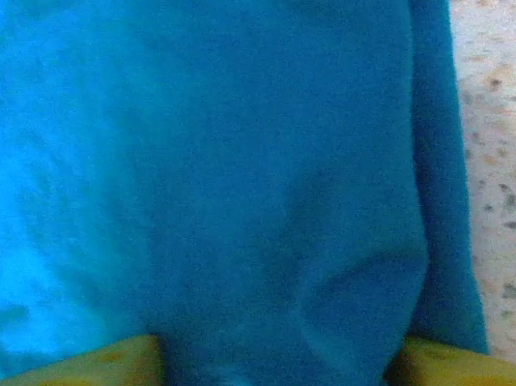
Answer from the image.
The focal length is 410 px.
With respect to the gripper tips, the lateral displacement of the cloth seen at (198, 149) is 1.7 centimeters to the left.
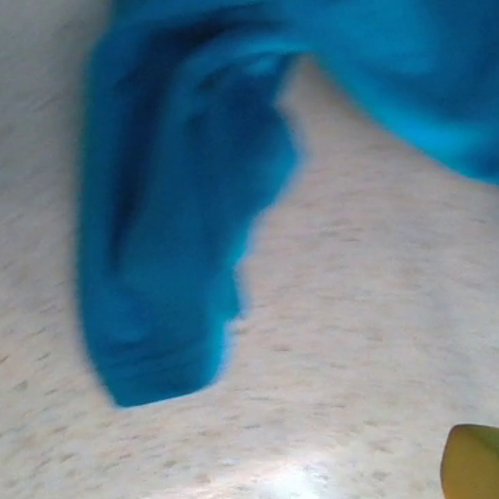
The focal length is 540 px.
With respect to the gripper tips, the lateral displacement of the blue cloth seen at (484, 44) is 16.1 centimeters to the right.
